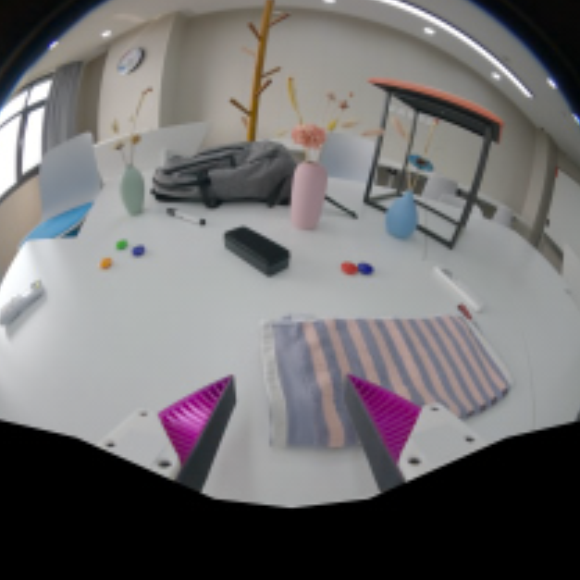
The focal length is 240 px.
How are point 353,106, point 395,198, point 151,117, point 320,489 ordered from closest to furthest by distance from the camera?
point 320,489 < point 395,198 < point 151,117 < point 353,106

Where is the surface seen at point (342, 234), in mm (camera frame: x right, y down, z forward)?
(126, -133, 561)

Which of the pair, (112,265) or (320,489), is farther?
(112,265)

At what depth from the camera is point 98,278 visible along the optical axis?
342mm

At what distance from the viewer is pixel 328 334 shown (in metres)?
0.304

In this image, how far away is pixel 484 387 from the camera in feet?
0.761

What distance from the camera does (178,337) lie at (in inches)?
11.05

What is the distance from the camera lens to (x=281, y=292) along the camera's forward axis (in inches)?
14.61

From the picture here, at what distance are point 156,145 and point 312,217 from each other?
138.8cm

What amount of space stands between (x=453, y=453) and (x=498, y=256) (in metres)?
0.984

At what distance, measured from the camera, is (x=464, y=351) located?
0.286m

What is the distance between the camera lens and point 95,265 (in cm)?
37.2

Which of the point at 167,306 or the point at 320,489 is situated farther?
the point at 167,306

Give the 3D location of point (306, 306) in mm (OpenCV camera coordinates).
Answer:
(24, 24, 352)

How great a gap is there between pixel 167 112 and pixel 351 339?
113.88 inches

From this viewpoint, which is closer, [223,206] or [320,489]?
[320,489]

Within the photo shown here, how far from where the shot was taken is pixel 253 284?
37.9 centimetres

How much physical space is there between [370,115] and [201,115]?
73.95 inches

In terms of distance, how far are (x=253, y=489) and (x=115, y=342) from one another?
0.246 meters

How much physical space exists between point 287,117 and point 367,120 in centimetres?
88.5

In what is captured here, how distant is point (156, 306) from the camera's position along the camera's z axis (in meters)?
0.315

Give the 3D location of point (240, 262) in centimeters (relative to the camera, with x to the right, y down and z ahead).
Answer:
(-8.9, -4.9, 42.4)

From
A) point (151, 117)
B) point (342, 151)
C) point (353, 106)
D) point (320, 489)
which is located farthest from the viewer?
point (353, 106)
